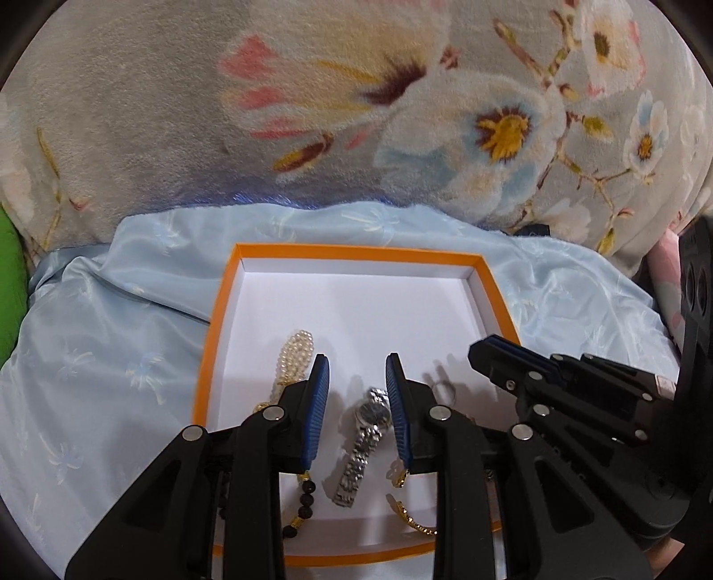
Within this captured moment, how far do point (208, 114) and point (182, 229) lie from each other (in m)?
0.098

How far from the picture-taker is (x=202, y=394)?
0.126 meters

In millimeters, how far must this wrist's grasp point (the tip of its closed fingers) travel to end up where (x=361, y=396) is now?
46

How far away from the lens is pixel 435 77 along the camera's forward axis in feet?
0.561

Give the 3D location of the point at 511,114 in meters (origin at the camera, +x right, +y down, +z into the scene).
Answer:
(0.149, -0.167, 0.191)

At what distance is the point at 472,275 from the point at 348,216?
12.0cm

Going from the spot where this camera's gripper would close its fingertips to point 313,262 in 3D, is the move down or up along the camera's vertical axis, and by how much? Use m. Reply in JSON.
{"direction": "up", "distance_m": 0.056}

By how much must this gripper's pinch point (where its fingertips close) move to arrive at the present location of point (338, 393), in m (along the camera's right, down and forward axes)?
(-0.011, 0.030, 0.033)

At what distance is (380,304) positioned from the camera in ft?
0.689

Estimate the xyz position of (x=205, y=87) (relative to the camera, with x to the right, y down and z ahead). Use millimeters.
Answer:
(-118, -157, 145)

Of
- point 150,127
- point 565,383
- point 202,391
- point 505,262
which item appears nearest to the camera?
point 565,383

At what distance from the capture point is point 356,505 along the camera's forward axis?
11.9cm

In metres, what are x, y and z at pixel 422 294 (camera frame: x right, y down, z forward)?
(0.054, 0.004, 0.221)

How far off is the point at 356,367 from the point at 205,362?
0.096 metres

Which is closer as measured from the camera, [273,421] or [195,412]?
[273,421]

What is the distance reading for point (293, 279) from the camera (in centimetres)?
21.4

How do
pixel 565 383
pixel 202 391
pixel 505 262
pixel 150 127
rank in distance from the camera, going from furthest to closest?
pixel 505 262, pixel 150 127, pixel 202 391, pixel 565 383

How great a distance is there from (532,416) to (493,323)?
0.432 feet

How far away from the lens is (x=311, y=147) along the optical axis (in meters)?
0.212

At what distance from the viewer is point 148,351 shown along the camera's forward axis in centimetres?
16.5

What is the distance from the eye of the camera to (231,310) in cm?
18.0

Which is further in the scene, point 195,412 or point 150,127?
point 150,127

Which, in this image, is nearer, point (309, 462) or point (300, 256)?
point (309, 462)

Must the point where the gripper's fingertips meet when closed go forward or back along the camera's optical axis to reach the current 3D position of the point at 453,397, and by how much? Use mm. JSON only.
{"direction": "forward", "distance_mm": 38}

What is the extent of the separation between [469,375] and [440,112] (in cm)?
22.0

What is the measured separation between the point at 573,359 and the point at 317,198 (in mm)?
251

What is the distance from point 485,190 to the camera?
0.882ft
